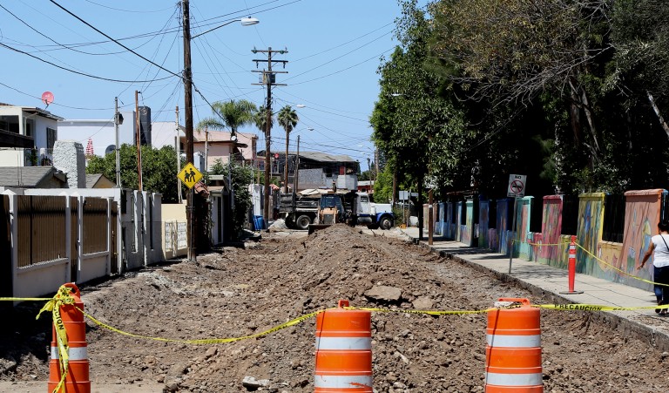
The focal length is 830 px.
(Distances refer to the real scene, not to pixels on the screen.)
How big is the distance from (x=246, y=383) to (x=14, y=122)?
4217 cm

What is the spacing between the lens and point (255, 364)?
10.1 meters

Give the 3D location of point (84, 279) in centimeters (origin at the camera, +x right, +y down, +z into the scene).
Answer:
(-577, 191, 1923)

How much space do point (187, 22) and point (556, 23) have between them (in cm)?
1308

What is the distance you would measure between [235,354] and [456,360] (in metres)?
2.84

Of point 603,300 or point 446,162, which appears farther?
point 446,162

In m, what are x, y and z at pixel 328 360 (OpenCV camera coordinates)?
(-0.04, 1.23, 6.27)

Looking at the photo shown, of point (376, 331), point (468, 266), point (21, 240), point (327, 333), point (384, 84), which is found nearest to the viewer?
point (327, 333)

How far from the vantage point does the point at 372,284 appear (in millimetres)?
13875

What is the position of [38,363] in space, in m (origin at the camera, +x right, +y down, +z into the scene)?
(-3.98, 2.25, 11.23)

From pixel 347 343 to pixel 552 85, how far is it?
20.8m

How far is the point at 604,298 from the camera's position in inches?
643

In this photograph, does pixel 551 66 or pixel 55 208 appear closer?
pixel 55 208

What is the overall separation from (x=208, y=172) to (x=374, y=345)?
4057 centimetres

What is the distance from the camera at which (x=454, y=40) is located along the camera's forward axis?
25812 mm

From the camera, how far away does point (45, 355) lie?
38.3 ft

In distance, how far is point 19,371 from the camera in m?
10.6

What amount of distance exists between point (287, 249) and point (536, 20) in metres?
19.7

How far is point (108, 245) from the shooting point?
21453 mm

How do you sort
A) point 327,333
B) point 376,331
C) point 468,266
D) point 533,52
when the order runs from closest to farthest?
point 327,333 → point 376,331 → point 533,52 → point 468,266

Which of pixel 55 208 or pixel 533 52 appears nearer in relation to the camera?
pixel 55 208

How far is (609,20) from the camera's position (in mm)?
22859

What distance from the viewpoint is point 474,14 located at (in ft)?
77.9
